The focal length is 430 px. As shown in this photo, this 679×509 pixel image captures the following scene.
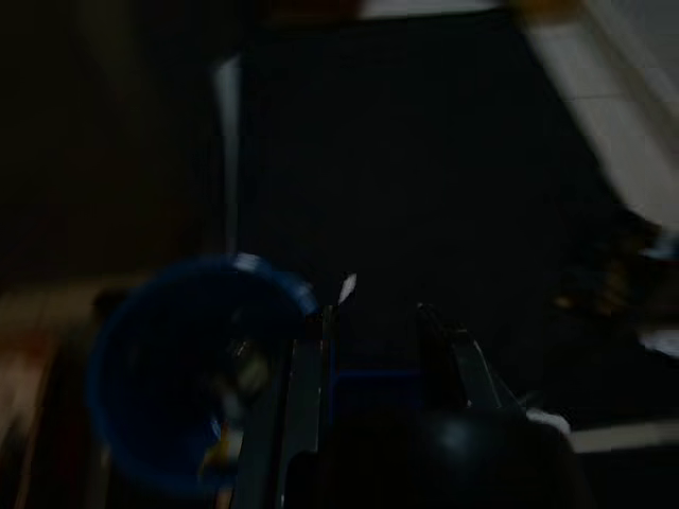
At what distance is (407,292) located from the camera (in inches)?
32.28

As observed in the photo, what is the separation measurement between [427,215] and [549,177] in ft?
0.994

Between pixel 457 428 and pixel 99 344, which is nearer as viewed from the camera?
pixel 457 428

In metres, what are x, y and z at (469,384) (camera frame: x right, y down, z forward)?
(0.025, 0.026, 0.087)

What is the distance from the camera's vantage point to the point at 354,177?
0.956 metres

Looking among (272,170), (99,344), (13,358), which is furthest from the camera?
(272,170)

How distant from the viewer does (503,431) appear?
0.272 ft

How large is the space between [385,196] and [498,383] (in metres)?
0.855

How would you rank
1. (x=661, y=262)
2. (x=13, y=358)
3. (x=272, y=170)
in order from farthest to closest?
(x=272, y=170), (x=661, y=262), (x=13, y=358)

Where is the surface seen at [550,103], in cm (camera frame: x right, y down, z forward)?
(51.7, -37.9, 108.1)

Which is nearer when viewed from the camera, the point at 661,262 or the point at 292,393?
the point at 292,393

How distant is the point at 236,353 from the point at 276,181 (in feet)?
1.323

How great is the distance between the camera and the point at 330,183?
0.947m

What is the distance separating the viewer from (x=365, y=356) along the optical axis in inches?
29.92

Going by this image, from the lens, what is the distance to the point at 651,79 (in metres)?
1.014

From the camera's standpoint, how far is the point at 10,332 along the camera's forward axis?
772 millimetres

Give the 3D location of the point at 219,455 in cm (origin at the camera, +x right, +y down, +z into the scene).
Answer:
(-18.3, 29.4, 62.7)

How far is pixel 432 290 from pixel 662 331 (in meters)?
0.415

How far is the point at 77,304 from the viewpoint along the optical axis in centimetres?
79.9

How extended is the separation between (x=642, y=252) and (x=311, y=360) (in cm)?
90.8

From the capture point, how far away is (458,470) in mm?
78

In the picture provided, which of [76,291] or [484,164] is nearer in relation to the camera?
[76,291]

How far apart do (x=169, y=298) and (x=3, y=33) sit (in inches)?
12.98
